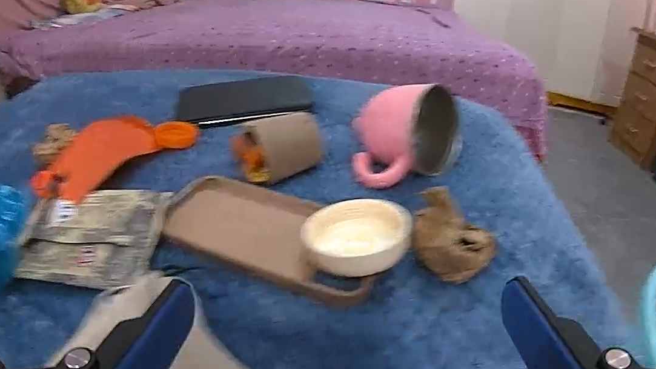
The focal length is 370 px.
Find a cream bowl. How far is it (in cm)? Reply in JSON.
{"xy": [354, 237], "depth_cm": 21.0}
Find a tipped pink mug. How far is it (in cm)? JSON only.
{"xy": [406, 131], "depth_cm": 27.9}
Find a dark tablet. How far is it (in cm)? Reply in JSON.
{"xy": [248, 100], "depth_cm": 39.3}
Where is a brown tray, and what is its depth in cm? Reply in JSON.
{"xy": [242, 228], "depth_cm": 23.8}
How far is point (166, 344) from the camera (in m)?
0.085
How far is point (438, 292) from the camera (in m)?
0.201
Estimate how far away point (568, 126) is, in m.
2.019
